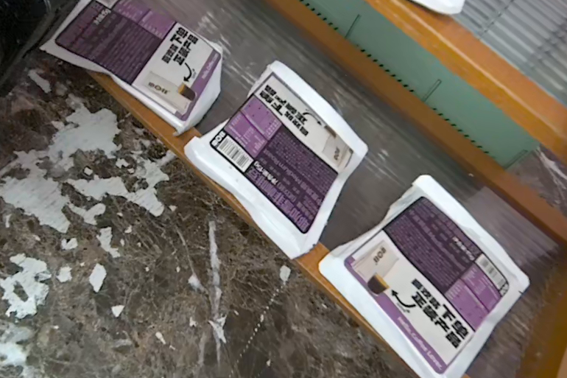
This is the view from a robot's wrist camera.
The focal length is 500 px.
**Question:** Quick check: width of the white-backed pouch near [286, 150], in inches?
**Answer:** 3.3 in.

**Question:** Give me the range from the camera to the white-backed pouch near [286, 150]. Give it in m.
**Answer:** 0.325 m.

